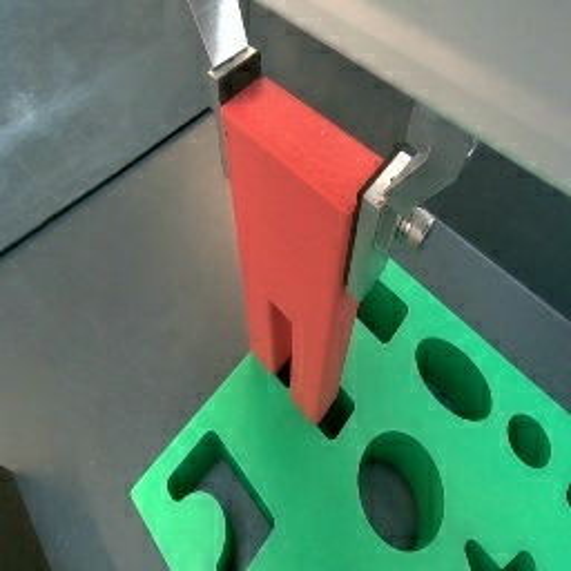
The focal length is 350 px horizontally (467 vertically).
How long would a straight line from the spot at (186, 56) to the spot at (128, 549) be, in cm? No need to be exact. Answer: 41
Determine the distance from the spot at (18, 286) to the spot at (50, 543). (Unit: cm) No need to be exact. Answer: 19
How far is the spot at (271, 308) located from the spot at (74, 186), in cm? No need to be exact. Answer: 31
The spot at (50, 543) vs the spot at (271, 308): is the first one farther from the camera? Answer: Yes
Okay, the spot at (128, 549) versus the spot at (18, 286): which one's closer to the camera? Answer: spot at (128, 549)
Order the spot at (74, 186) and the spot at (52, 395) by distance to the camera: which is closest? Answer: spot at (52, 395)
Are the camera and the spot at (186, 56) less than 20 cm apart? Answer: No
